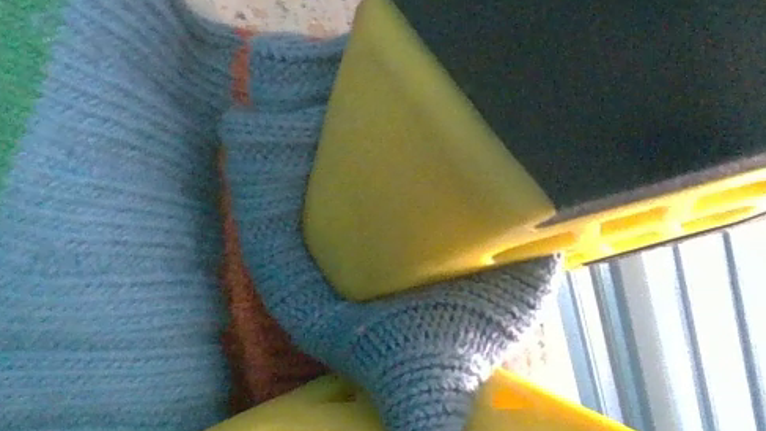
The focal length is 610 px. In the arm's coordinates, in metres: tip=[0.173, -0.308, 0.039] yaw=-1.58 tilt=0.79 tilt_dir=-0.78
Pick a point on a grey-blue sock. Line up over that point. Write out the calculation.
Grey-blue sock: at (71, 276)
Where the gripper would land: (354, 374)
Offset right in the picture ≈ -0.046 m
Offset up in the picture ≈ 0.021 m
Picture right, in the arm's axes = (cos(yaw), sin(yaw)) = (cos(-1.58), sin(-1.58)) = (-0.009, -1.000)
Picture up, in the arm's axes = (-sin(yaw), cos(yaw)) = (1.000, -0.009)
Move = offset right × picture right + offset up × picture up = -0.046 × (-0.009, -1.000) + 0.021 × (1.000, -0.009) = (0.021, 0.046) m
New position = tip + move = (0.173, -0.308) + (0.021, 0.046) = (0.194, -0.262) m
Distance to move = √(0.021² + 0.046²) = 0.051 m
Lined up before moving (within 0.02 m)? 0.051 ≥ 0.02, so no
